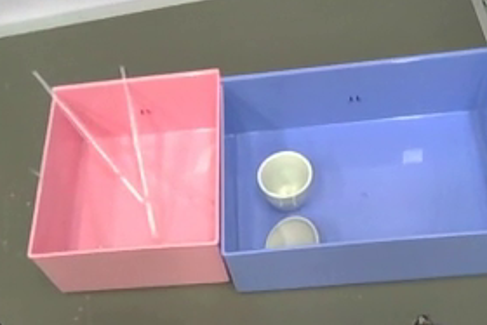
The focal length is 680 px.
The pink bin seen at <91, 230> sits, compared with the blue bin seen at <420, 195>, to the left in the photo.
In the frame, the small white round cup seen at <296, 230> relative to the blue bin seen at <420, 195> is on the left.
